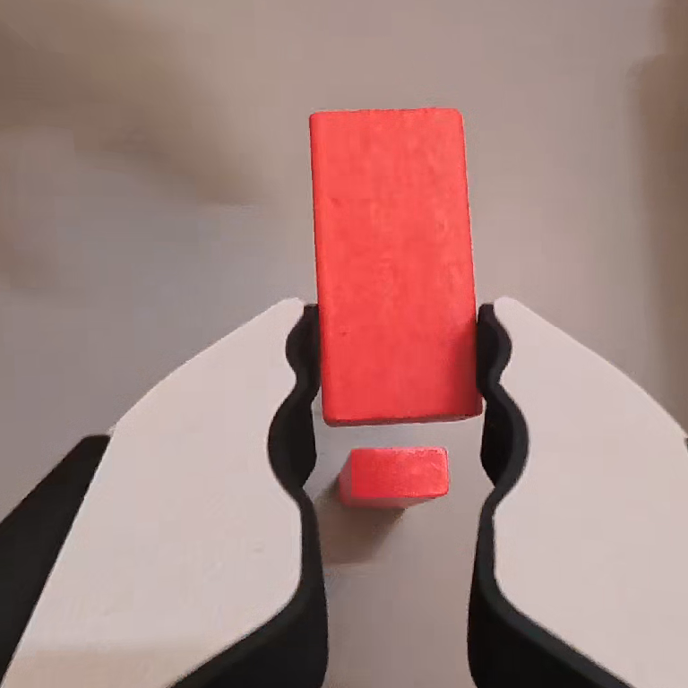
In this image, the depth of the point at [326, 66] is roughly 351 mm.
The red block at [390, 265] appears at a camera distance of 136 mm.
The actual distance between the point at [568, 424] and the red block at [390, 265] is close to 54 mm.
